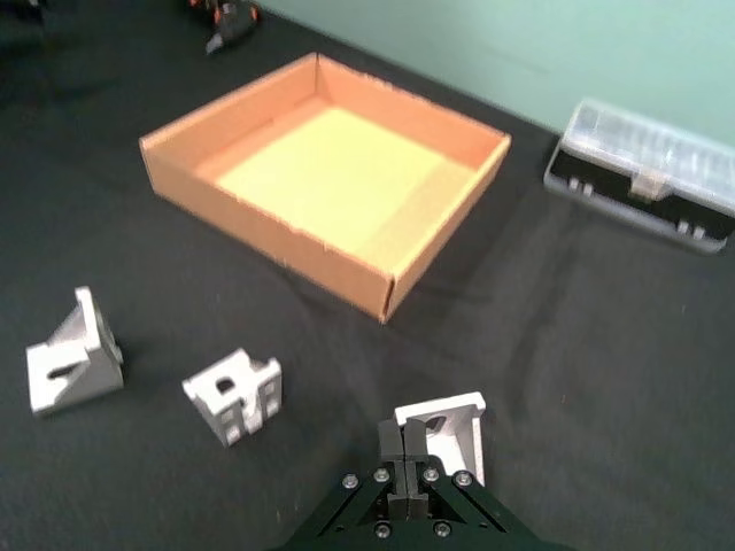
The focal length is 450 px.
Query: What distance separates the black worktop at [596, 343] from the camera? In m, please. Roughly is fine.
Result: The camera is 0.30 m from the black worktop at [596, 343].
Query: Determine whether the box at [265, 230] or point [141, 51] is closer to the camera.
Result: The box at [265, 230] sits closer.
Query: What's the z-distance of point [64, 148] from the camera? In m, please. Roughly is fine.
Result: 0.35 m.
Query: How far does the camera sit from point [512, 406]? In m, please. Roughly is fine.
Result: Roughly 0.26 m from the viewpoint.
Query: Which of point [410, 165] and point [149, 226] is at the front, depth-wise?
Result: Point [149, 226] is nearer the lens.
Query: How far does point [685, 532] lie from the point of view of this shot? In m, please. Roughly is fine.
Result: Point [685, 532] sits about 0.23 m away.
Query: Estimate the real-world distance between the box at [265, 230] and the black worktop at [596, 343]. In m, please. Roughly is fine.
Result: Straight line: 0.23 m.
